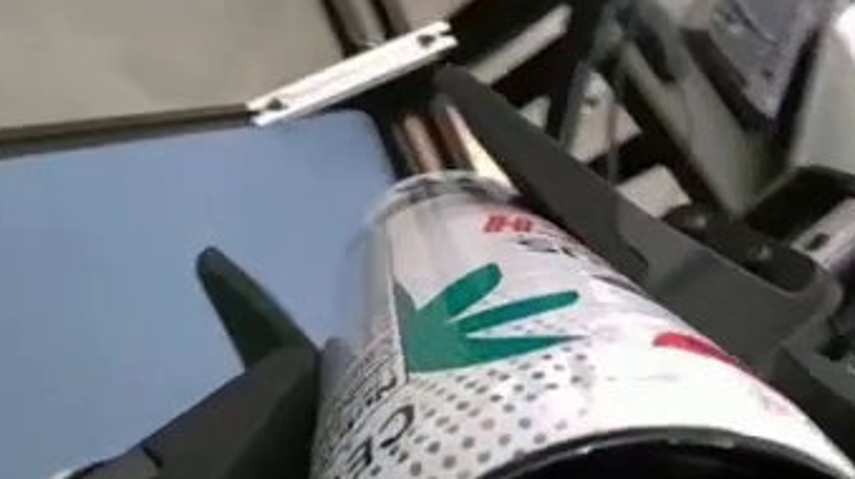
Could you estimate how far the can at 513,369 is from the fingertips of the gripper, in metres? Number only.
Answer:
0.034
